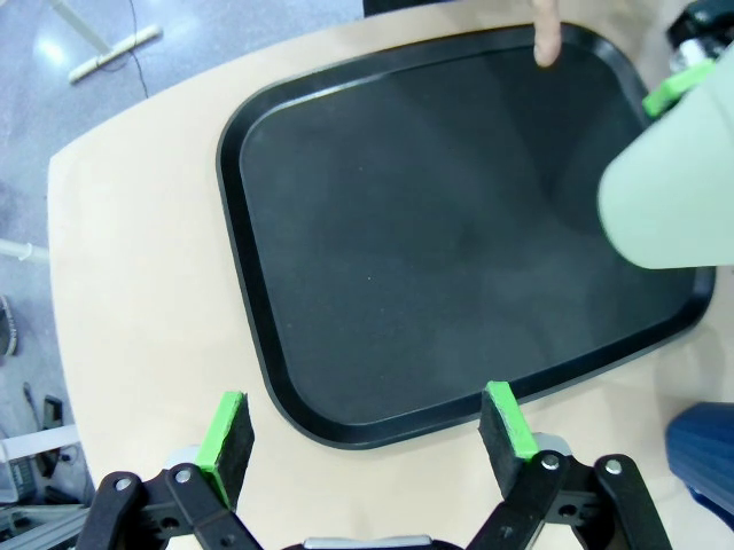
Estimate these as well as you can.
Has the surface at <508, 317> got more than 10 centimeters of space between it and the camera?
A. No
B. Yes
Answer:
B
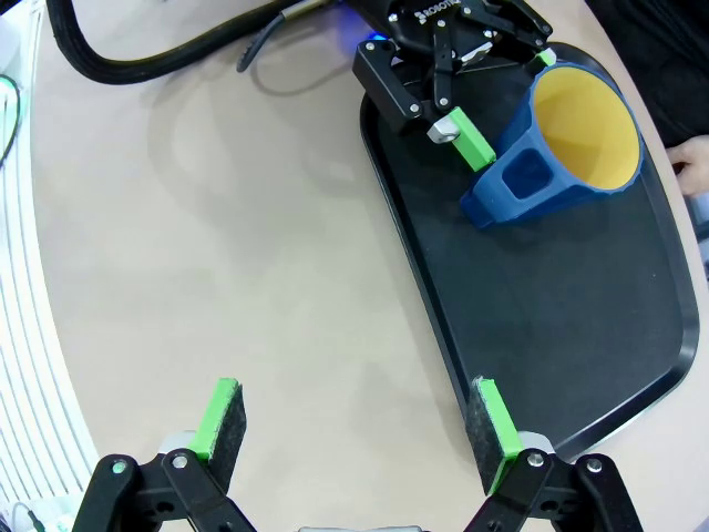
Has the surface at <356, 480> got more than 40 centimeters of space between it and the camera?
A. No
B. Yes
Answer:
A
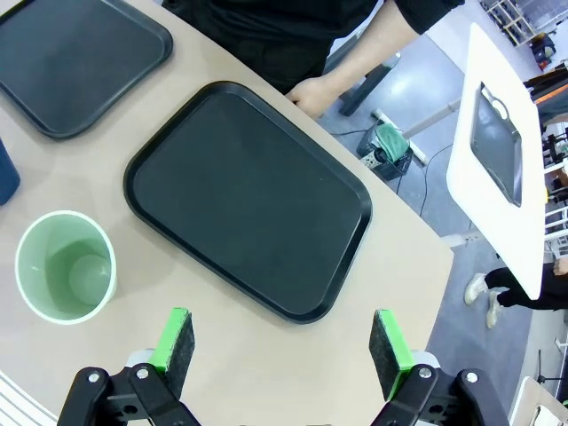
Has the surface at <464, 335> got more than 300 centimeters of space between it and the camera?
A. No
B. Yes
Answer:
A
